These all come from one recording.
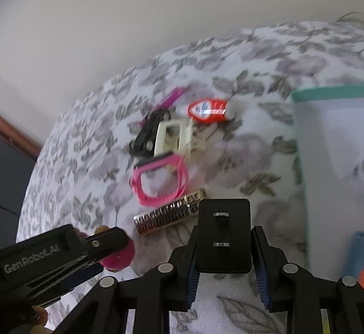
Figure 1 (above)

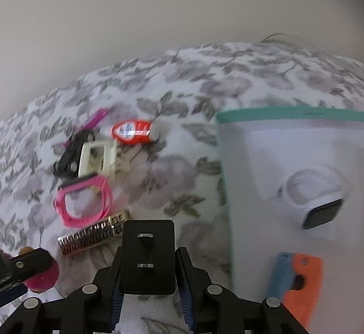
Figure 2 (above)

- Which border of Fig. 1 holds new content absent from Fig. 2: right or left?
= left
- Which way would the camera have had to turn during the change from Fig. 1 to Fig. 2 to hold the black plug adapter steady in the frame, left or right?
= left
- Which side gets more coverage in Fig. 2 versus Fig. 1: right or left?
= right
